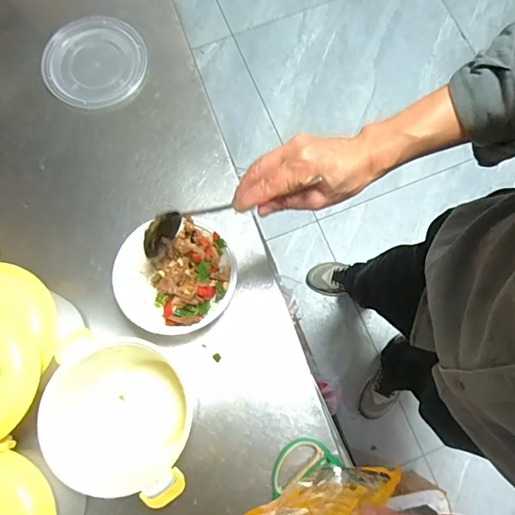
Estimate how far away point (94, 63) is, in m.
0.723
